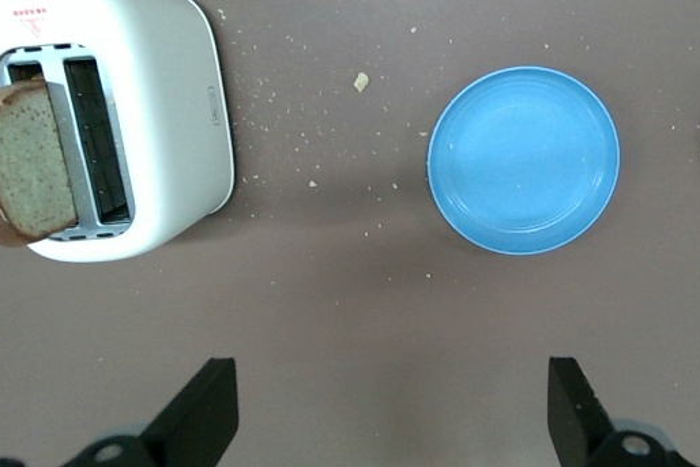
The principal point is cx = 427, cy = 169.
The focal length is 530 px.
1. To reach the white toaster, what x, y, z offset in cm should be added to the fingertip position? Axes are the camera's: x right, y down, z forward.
(-21.3, -14.8, 22.3)
